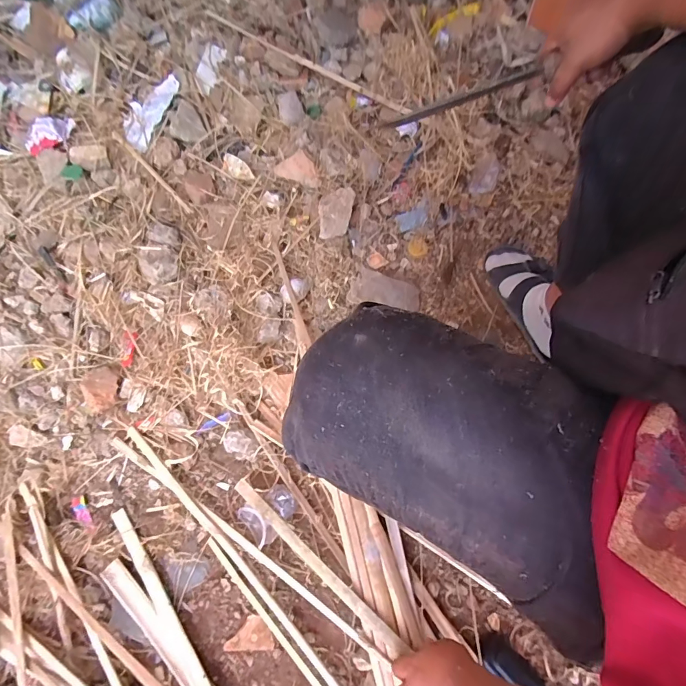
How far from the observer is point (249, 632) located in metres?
0.65

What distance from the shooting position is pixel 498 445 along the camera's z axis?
30.3 centimetres

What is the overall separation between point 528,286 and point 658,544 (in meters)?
0.57

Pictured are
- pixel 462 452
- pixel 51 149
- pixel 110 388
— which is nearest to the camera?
pixel 462 452

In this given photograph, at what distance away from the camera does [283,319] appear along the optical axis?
2.446 ft

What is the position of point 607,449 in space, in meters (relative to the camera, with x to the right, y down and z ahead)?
(0.200, 0.081, 0.299)

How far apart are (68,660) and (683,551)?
2.764 feet

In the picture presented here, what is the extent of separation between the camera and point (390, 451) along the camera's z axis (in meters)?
0.30

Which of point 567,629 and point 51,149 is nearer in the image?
point 567,629

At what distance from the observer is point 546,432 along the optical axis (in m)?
0.32

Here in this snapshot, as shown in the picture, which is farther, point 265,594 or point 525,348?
point 525,348

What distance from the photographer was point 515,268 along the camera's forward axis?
29.70 inches

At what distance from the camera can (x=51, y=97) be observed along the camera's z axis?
0.86 metres

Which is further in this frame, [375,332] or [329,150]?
[329,150]

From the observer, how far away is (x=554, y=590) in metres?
0.32

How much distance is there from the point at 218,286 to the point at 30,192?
471 millimetres

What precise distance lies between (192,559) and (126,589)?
116mm

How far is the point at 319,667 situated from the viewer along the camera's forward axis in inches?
24.19

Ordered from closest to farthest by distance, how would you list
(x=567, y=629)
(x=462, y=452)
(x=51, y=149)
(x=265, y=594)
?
(x=462, y=452), (x=567, y=629), (x=265, y=594), (x=51, y=149)

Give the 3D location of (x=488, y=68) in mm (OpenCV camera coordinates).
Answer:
(308, -582, 834)

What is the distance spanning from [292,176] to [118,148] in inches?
15.55

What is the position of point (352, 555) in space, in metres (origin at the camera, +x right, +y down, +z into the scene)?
(0.016, 0.348, 0.645)
